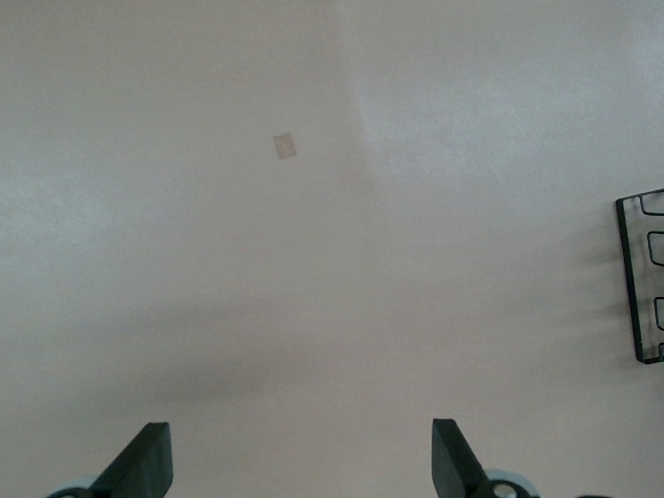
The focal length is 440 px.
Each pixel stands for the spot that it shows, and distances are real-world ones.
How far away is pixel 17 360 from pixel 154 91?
397mm

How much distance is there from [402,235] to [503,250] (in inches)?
5.27

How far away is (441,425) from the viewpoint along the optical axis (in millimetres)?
144

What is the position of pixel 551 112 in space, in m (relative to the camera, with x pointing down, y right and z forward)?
(-0.173, 0.279, 0.565)

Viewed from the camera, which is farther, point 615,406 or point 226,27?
point 615,406

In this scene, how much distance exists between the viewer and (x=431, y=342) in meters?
0.59

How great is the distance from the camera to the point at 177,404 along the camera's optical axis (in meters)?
0.59

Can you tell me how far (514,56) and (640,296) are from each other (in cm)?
35.6

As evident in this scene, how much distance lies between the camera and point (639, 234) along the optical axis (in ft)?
1.90

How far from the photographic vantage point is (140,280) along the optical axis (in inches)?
22.57

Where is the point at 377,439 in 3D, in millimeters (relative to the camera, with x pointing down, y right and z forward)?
(260, 62, 595)

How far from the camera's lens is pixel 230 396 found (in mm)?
587

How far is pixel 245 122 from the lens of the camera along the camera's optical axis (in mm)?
559

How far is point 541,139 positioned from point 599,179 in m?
0.09

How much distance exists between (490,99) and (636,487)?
0.57m

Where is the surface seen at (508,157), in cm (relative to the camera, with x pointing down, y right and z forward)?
(-11.8, 22.5, 56.8)

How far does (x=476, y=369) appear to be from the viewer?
1.936ft

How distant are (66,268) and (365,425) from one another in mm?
445

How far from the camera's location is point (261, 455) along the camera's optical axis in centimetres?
59.5
